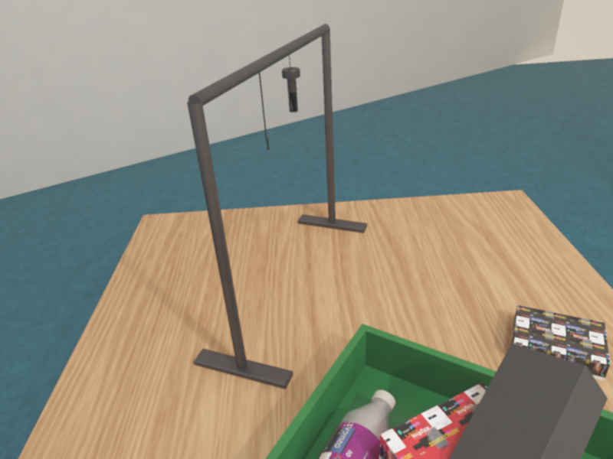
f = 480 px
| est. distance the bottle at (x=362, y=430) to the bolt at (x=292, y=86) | 529 mm |
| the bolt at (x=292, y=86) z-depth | 791 mm |
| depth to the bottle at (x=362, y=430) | 582 mm |
